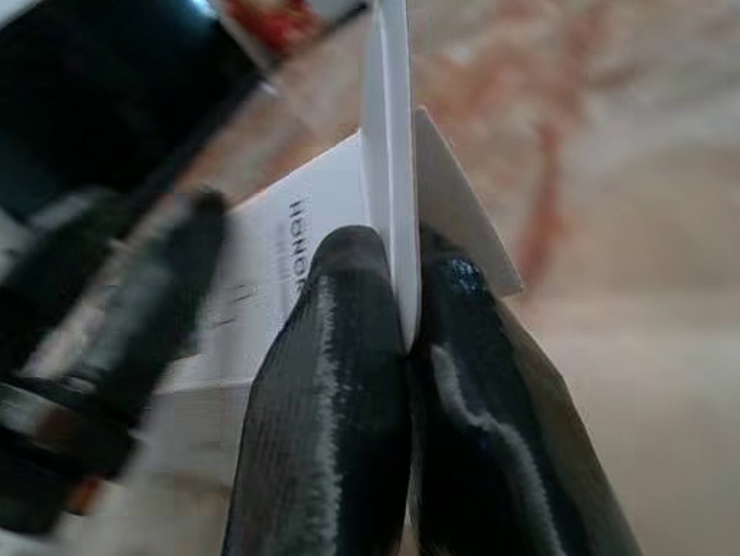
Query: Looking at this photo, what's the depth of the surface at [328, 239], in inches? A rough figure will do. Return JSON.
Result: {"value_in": 3}
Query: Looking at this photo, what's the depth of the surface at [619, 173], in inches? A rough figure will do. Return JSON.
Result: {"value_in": 11}
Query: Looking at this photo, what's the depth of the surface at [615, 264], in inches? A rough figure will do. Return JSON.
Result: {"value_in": 9}
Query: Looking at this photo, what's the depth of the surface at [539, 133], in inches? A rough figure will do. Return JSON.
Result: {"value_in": 13}
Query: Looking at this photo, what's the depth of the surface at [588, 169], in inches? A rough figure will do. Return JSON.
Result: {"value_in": 11}
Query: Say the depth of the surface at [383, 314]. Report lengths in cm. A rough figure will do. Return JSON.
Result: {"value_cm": 7}
